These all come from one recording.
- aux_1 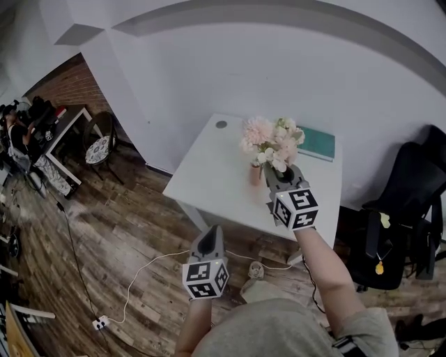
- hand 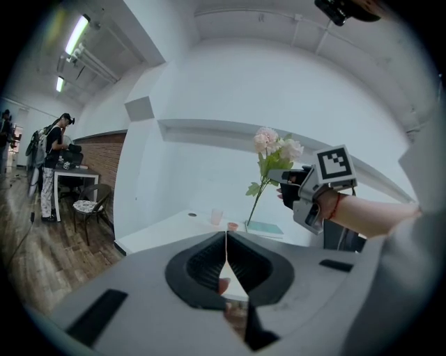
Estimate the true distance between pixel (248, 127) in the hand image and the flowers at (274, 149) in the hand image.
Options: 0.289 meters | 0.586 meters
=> 0.586 meters
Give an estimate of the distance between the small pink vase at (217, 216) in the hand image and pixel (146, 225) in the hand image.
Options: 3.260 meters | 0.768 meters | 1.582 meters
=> 0.768 meters
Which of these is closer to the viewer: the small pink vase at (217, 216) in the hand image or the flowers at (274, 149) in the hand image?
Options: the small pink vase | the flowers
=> the flowers
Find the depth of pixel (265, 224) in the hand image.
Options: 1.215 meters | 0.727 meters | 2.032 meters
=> 0.727 meters
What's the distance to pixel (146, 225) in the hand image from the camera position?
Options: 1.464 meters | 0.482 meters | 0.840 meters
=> 0.840 meters
